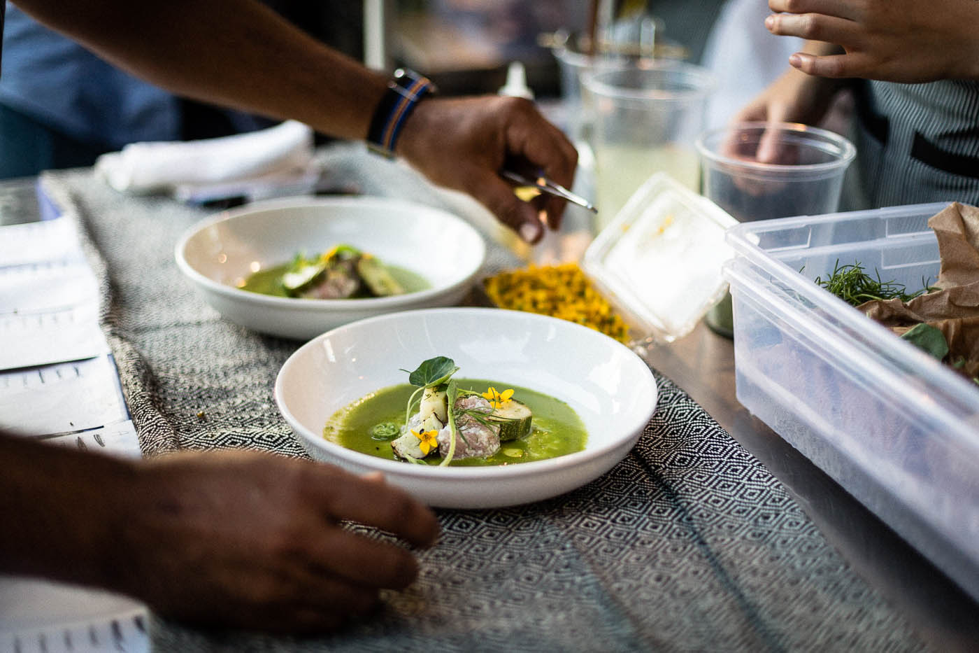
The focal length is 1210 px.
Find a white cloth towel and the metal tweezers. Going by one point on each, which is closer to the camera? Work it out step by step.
White cloth towel: pixel (208, 160), depth: about 104.0 cm
Metal tweezers: pixel (548, 188), depth: about 85.7 cm
Depths: 85.7 < 104.0
Closer: metal tweezers
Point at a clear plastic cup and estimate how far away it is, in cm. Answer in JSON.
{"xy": [770, 178], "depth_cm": 77.8}
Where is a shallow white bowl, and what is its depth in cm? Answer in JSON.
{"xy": [477, 355], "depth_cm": 74.4}
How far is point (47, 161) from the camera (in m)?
1.253
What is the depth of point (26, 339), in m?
0.784
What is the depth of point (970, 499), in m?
0.559
